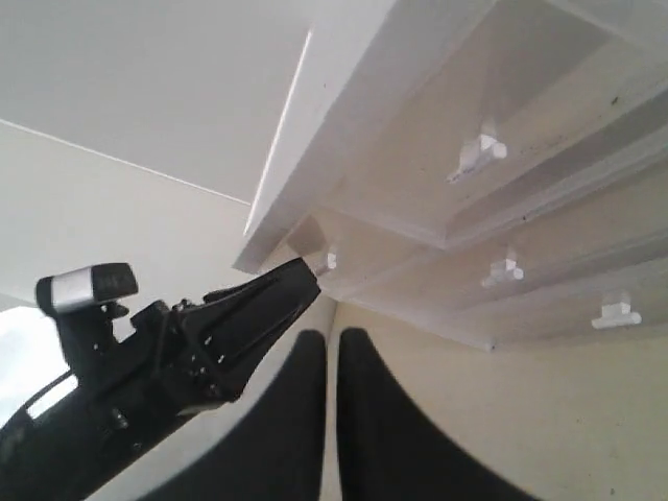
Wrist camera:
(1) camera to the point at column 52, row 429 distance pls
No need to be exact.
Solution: 29 centimeters
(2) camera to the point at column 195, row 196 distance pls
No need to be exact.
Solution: 93 centimeters
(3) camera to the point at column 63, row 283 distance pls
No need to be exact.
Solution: 30 centimeters
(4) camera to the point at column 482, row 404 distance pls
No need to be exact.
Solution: 43 centimeters
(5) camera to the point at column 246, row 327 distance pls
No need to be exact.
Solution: 29 centimeters
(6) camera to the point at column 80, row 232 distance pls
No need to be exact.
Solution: 90 centimeters
